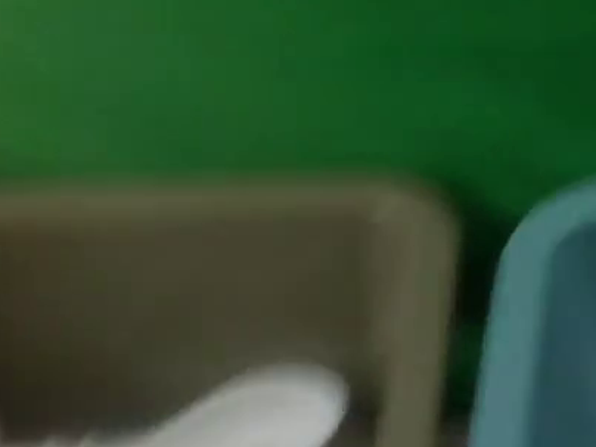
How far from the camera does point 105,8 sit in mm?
384

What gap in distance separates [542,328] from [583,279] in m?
0.034

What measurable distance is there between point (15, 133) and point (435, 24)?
0.450 feet

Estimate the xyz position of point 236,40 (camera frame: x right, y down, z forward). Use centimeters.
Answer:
(-1.7, -5.1, 38.7)

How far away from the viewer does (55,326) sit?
0.459 m

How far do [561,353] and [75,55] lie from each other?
0.161 m

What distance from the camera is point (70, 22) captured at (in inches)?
15.41

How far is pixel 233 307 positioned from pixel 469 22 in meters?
0.132

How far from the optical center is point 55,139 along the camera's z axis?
1.401 ft

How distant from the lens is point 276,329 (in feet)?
1.454

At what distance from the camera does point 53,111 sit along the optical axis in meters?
0.419

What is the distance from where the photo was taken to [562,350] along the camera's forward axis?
370mm

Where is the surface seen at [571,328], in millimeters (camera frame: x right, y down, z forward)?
(77, 30, 377)

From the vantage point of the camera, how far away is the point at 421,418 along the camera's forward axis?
35.1cm

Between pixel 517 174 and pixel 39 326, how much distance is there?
16.7 centimetres

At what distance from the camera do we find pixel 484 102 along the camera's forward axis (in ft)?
1.254

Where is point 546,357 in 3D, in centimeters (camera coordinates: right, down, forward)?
(6.6, 3.6, 35.6)
